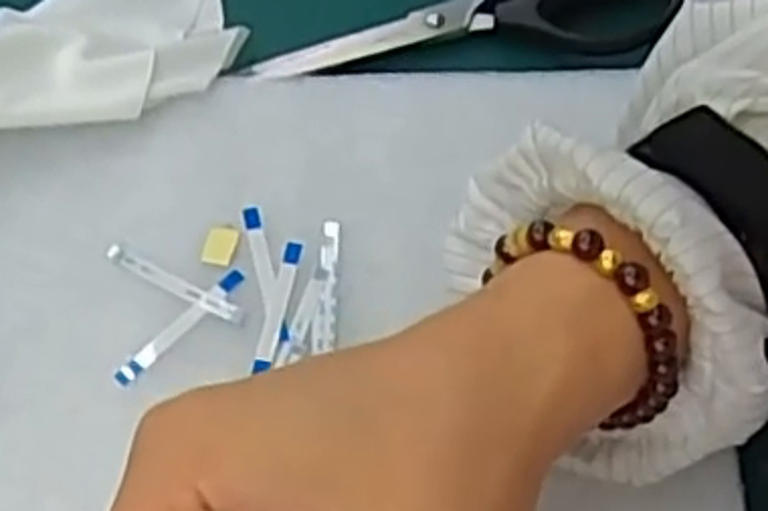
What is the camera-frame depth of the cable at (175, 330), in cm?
34.8
